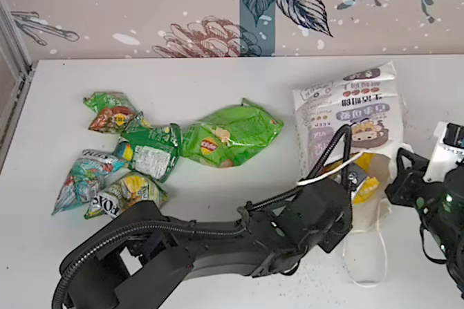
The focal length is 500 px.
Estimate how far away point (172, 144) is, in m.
1.017
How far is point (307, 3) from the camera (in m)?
1.164
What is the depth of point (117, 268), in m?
0.516
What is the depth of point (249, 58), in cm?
125.6
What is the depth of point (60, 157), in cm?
105.5
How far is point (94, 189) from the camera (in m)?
0.957
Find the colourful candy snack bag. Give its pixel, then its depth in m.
(83, 180), 0.949 m
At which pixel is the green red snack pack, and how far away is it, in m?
(113, 111), 1.056 m
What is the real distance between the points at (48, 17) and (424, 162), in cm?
88.3
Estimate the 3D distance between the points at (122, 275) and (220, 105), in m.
0.656
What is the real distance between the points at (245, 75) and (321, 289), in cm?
55.0
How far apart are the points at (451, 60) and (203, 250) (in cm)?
92.7
